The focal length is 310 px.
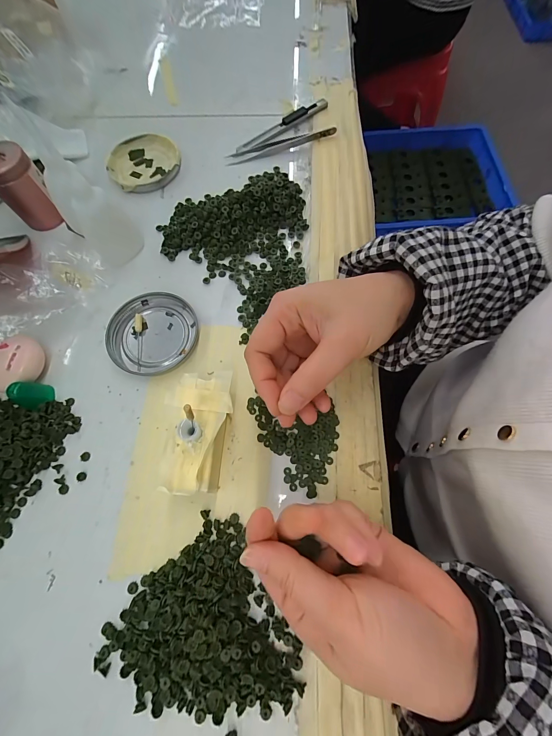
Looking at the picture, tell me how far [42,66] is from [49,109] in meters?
0.06

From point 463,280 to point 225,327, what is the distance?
19.3 cm

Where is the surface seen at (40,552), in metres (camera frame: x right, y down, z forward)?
(-0.172, 0.135, 0.226)

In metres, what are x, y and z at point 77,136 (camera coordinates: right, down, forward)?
(-0.238, -0.276, 0.370)

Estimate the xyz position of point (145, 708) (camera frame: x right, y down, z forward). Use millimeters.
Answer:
(-81, 211, 192)

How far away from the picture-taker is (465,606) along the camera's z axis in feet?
0.50

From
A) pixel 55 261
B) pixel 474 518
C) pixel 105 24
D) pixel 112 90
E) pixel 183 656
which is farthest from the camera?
pixel 105 24

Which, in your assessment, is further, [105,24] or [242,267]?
[105,24]

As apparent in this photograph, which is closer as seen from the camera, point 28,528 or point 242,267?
point 28,528

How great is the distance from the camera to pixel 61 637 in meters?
0.21

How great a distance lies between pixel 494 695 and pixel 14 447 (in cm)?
32.2

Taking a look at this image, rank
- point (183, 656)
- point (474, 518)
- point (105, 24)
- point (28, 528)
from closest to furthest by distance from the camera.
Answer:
point (183, 656) < point (28, 528) < point (474, 518) < point (105, 24)

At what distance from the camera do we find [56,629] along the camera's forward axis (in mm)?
210

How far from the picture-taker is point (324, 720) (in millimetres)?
188

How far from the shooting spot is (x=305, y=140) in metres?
0.35

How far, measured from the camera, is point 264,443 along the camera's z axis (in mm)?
247

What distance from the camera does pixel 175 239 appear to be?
310mm

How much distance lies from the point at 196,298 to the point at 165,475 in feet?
0.53

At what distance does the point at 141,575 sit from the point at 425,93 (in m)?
1.49

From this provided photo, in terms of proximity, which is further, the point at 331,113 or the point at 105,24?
the point at 105,24

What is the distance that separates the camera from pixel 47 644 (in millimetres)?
207

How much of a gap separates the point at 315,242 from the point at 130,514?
0.29 m

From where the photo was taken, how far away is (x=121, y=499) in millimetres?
237
